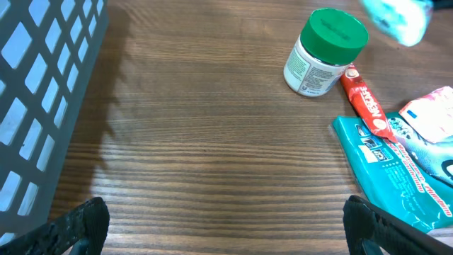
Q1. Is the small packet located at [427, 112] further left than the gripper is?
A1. no

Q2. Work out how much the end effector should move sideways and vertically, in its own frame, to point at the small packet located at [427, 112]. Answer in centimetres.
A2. right 24 cm / down 3 cm

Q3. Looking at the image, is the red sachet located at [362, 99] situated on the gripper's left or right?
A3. right

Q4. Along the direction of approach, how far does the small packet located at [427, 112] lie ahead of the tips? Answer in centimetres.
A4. 18 cm

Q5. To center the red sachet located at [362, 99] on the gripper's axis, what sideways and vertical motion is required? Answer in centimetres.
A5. right 17 cm / down 2 cm

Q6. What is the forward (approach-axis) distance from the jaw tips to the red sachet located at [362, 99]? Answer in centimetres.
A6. 20 cm

